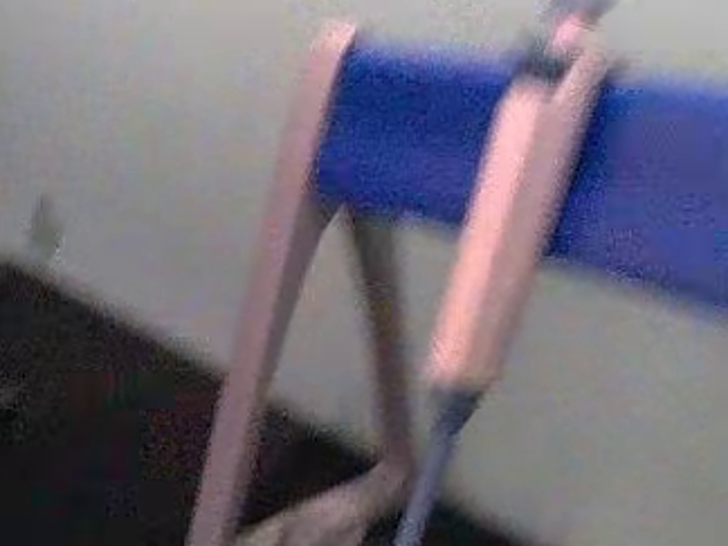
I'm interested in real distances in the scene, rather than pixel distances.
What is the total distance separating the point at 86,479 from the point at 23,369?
0.560 ft

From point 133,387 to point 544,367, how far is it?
12.27 inches

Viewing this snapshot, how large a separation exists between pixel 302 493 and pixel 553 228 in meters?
0.28

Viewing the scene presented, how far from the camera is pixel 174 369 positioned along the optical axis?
0.67 metres

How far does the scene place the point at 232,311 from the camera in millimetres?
664

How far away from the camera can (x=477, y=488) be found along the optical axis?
0.53m

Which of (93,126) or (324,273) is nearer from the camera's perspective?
(324,273)

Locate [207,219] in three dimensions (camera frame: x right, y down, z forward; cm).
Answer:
(-11.8, -4.1, 66.2)

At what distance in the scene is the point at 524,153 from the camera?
293 mm

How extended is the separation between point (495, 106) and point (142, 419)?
1.203 feet

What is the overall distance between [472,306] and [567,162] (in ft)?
0.19

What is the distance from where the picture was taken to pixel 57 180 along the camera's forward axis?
0.81m

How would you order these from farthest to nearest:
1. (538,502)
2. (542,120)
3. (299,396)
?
(299,396)
(538,502)
(542,120)

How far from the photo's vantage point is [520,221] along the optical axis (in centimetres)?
30.0

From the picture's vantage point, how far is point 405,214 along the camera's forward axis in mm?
365

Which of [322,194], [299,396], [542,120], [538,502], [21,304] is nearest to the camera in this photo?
[542,120]

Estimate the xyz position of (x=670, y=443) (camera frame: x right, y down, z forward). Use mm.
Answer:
(147, 83, 440)

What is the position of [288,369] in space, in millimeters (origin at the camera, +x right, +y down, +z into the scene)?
(-54, 69, 628)

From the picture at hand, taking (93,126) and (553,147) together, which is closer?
(553,147)

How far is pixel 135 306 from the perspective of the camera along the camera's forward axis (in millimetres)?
759

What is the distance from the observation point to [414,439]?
0.55 meters

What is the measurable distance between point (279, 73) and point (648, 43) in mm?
249
